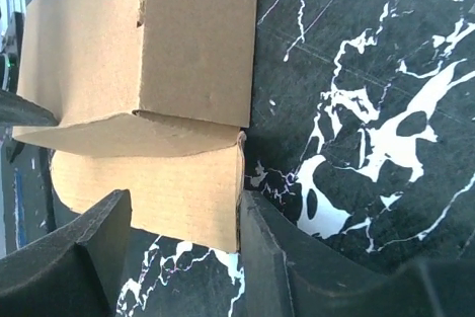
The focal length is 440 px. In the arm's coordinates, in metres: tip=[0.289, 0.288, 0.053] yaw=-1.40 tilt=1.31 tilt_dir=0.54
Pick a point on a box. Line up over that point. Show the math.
Box: at (140, 36)
Going straight down, the gripper lands at: (259, 206)
Error right in the picture ≈ -0.002 m
Error up in the picture ≈ 0.055 m
Picture right, in the arm's axes = (cos(yaw), sin(yaw)) = (cos(-1.40), sin(-1.40)) = (0.170, -0.985)
Picture up, in the arm's axes = (-sin(yaw), cos(yaw)) = (0.985, 0.170)
Move = error right × picture right + error up × picture up = -0.002 × (0.170, -0.985) + 0.055 × (0.985, 0.170) = (0.054, 0.011) m
New position = tip + move = (0.289, 0.288) + (0.054, 0.011) = (0.343, 0.299) m
Distance to move = √(0.054² + 0.011²) = 0.055 m
Lined up before the move (within 0.02 m)? 0.055 ≥ 0.02, so no
